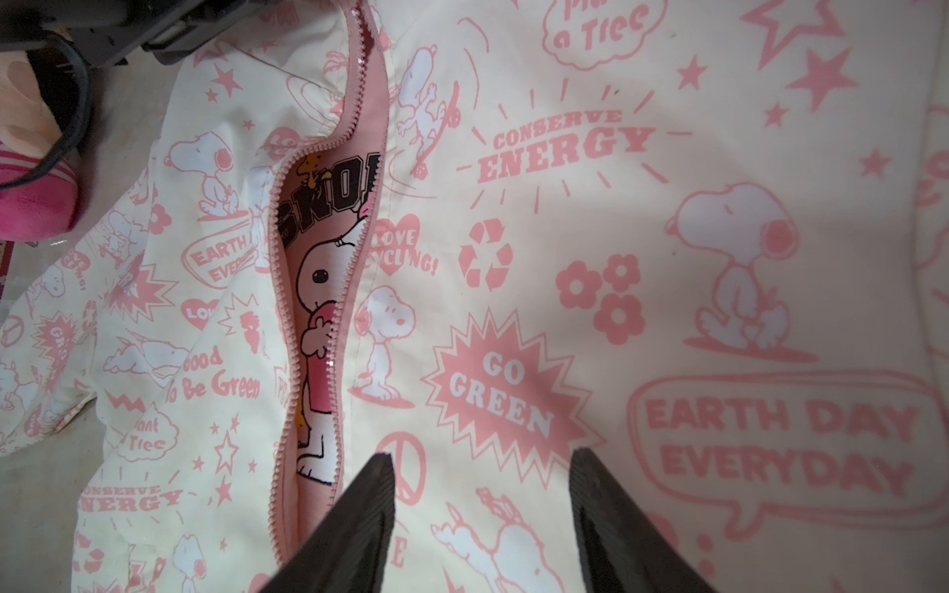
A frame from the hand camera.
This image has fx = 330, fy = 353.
From the viewpoint of this photo, the zipper at 344,130 is 19 cm away.
Aligning the TCP with the zipper at 344,130 requires a shift to the left.
In the wrist view, the vertical jog that puts the tool tip in line with the zipper at 344,130 is 8 cm up.
